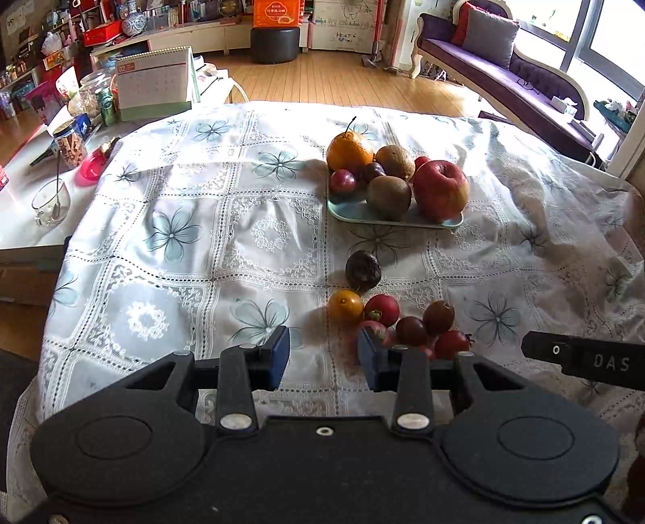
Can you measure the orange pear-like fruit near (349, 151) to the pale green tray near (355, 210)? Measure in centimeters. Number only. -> 8.6
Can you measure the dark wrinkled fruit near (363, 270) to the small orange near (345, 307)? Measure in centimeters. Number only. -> 5.9
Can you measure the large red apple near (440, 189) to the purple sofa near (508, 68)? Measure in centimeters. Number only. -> 202.2
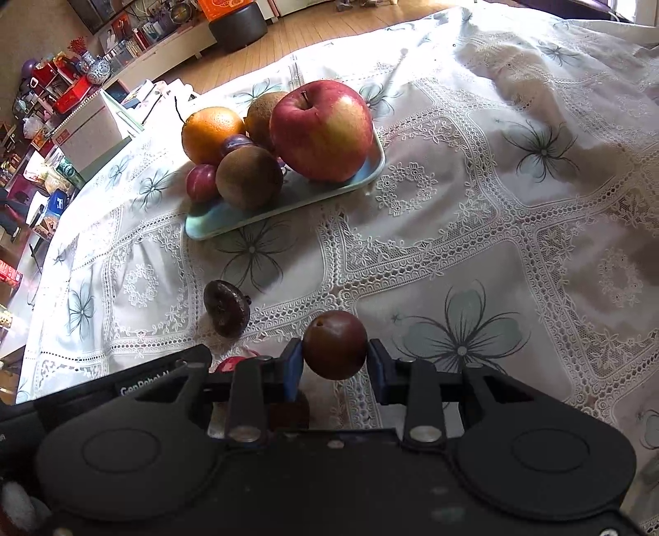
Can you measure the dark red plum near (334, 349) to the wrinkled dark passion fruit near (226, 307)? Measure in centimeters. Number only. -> 12.9
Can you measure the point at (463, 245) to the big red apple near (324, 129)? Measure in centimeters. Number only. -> 12.2
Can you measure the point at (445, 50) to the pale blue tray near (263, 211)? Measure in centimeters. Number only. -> 36.0
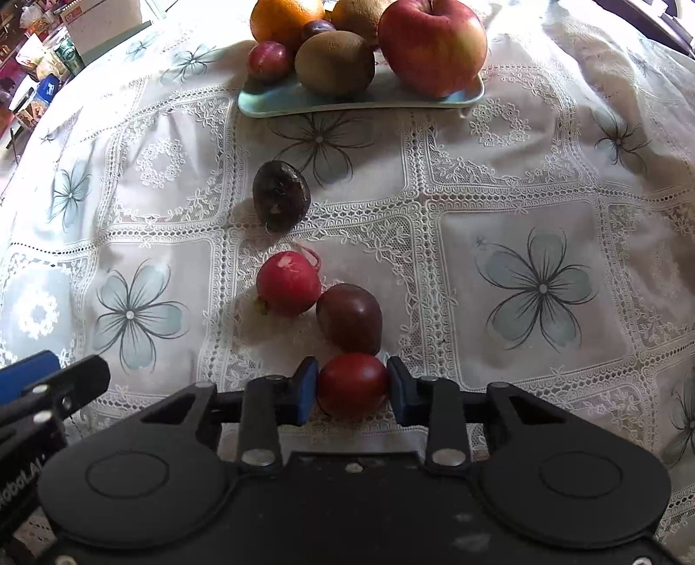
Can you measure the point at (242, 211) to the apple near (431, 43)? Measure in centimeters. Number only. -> 17.4
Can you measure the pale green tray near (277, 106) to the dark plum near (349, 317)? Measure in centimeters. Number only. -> 17.3
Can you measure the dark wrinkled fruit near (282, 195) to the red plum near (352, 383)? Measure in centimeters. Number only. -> 12.6
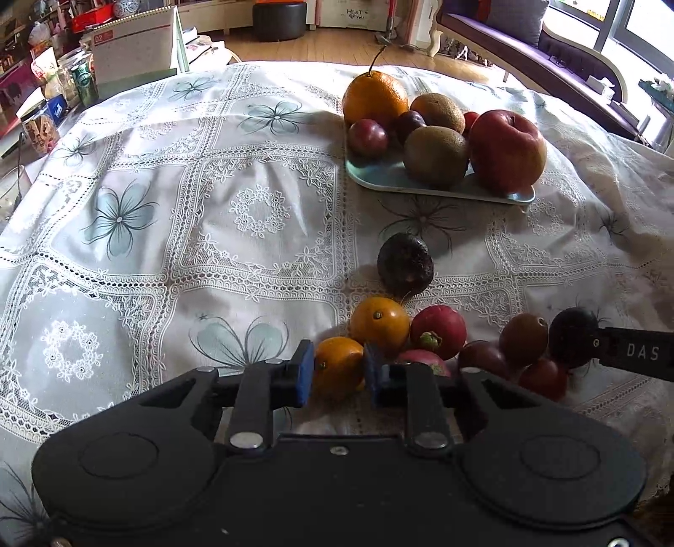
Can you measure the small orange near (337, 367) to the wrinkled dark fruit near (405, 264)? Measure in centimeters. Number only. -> 9.1
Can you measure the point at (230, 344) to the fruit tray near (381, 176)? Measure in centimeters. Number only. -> 18.9
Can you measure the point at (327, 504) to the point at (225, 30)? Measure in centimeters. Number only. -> 292.4
